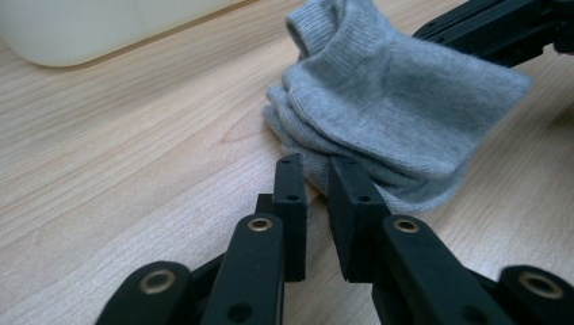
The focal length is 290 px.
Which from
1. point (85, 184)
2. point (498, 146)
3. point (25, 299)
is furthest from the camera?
point (498, 146)

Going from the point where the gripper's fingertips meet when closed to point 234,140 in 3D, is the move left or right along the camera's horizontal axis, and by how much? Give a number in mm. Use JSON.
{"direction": "left", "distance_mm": 33}

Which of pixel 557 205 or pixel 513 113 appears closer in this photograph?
pixel 557 205

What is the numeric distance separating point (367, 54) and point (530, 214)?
96 mm

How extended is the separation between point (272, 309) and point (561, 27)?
0.126 metres

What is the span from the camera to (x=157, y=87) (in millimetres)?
146

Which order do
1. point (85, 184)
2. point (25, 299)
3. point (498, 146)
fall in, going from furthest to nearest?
point (498, 146) → point (85, 184) → point (25, 299)

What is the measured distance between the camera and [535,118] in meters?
0.151

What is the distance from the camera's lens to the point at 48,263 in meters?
0.098

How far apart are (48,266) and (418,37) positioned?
0.160 metres

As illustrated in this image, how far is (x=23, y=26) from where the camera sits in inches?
4.93

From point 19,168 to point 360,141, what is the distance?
133 mm

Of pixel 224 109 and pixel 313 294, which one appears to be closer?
pixel 313 294

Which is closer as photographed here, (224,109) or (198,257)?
(198,257)

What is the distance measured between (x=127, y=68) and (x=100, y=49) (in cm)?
1.4

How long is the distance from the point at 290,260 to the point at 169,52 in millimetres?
138

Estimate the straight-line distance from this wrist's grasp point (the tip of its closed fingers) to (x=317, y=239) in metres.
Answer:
0.021

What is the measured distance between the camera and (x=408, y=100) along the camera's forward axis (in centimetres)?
9.6

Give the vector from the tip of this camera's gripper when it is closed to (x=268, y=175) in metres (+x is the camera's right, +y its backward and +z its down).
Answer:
(-0.017, -0.009, -0.002)

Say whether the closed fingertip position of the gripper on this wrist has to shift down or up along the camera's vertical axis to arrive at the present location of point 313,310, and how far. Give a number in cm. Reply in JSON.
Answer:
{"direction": "down", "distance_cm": 4.1}

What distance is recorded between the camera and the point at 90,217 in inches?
4.24

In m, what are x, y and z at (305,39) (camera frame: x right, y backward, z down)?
(0.006, -0.101, -0.042)

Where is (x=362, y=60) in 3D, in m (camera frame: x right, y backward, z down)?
(0.024, -0.094, -0.033)

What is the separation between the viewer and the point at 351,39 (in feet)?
0.306

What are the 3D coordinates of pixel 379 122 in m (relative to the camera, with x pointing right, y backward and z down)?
(0.031, -0.097, -0.013)

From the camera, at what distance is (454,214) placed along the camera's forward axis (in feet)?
0.386

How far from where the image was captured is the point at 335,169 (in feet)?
0.285
